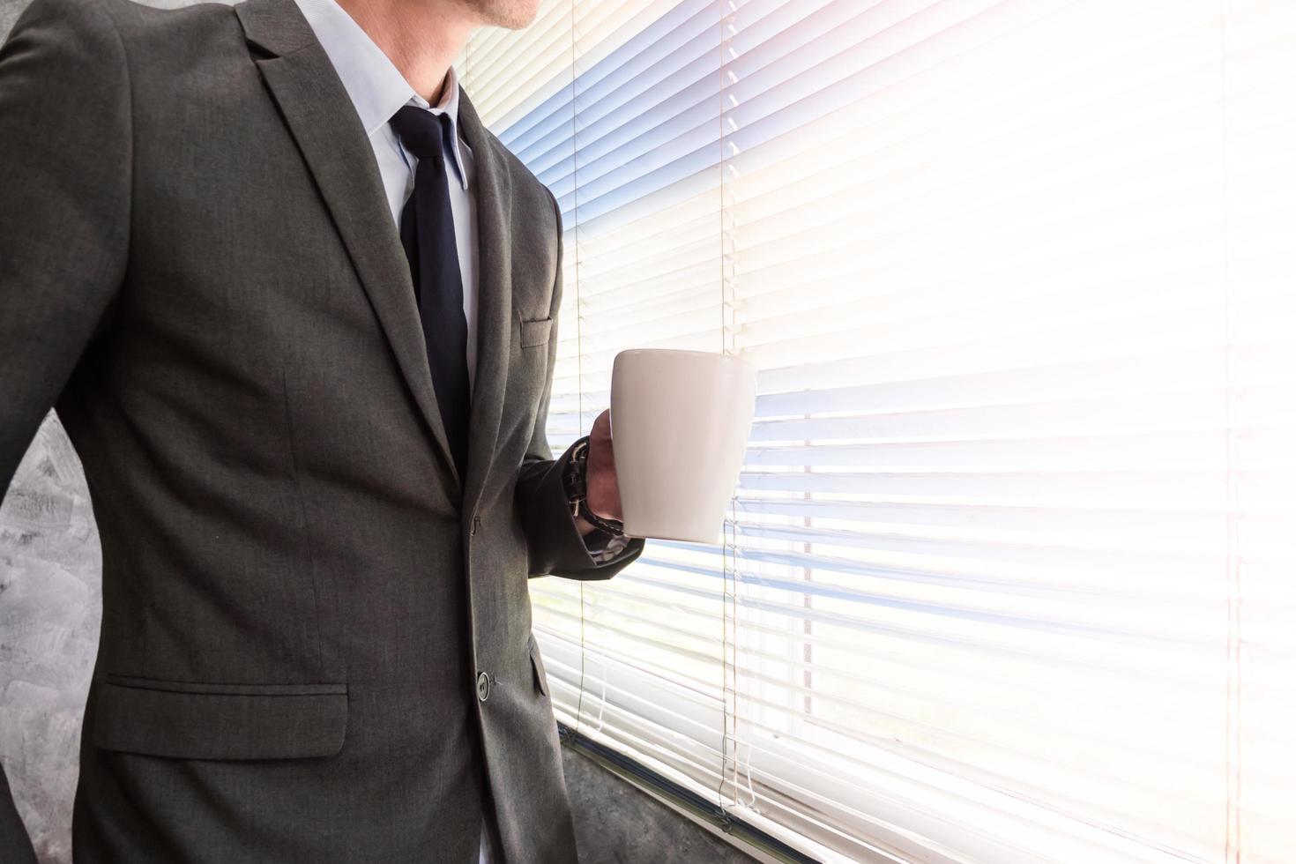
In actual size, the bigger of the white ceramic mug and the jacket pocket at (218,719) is the jacket pocket.
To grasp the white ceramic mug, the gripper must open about 3.0 inches.
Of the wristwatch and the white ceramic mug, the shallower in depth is the white ceramic mug.
